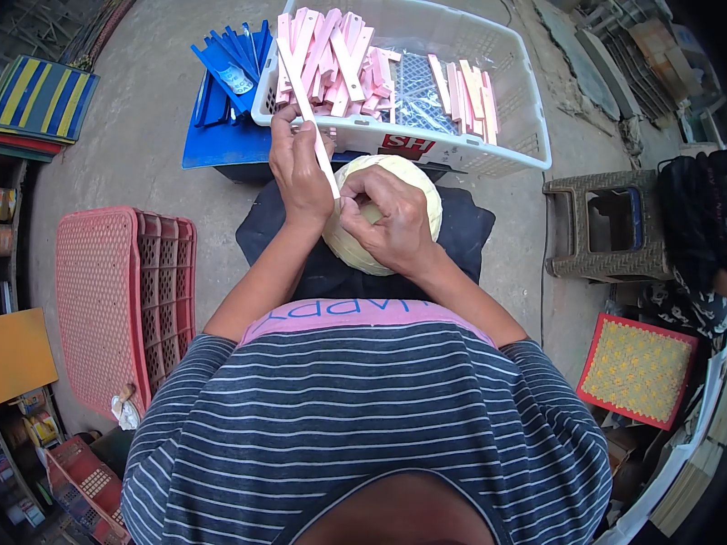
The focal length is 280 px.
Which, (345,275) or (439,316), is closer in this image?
(439,316)

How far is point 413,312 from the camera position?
224 mm

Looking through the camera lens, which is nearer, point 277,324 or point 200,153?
point 277,324

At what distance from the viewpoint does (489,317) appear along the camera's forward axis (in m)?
0.294

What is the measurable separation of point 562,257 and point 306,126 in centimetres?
94.3

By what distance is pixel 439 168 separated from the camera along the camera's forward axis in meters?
0.525

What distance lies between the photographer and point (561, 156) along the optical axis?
872mm

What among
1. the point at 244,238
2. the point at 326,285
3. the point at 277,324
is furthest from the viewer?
the point at 244,238

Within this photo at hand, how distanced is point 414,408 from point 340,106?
39.9 cm

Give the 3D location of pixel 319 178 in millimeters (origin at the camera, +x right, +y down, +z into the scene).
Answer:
(-35, -78, 221)

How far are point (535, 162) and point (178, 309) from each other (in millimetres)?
945

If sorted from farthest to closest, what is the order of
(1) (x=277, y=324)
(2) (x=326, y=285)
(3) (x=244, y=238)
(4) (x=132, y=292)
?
(4) (x=132, y=292)
(3) (x=244, y=238)
(2) (x=326, y=285)
(1) (x=277, y=324)

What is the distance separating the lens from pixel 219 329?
0.278m

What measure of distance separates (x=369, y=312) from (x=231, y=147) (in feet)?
1.539

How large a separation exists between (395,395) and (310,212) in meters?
0.166

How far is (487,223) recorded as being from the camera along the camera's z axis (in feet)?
1.529

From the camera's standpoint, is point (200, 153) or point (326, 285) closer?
point (326, 285)

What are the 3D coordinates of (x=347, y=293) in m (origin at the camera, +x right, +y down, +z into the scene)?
(-0.022, 0.028, 0.380)

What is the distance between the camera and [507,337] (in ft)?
0.966

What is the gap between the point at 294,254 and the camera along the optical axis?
26.3 cm

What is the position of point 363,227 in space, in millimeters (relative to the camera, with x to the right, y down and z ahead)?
(0, -40, 246)

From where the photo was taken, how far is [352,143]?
466 millimetres

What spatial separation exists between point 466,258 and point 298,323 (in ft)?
0.980
